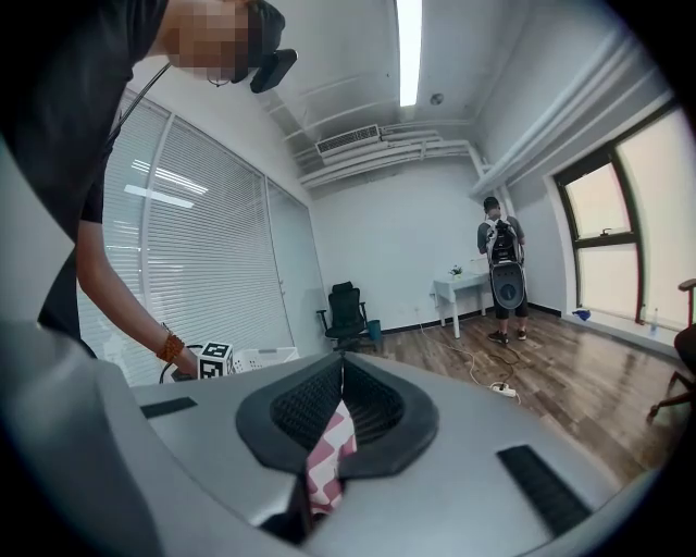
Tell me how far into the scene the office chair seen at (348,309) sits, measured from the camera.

Approximately 97.3 in.

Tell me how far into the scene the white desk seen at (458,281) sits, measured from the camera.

Approximately 70.7 in.

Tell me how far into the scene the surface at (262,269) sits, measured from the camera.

Approximately 52.6 in.

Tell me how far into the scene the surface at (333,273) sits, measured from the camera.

Approximately 109.0 in.

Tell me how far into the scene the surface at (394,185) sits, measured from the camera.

Approximately 99.9 in.

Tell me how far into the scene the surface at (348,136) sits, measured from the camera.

Approximately 72.5 in.

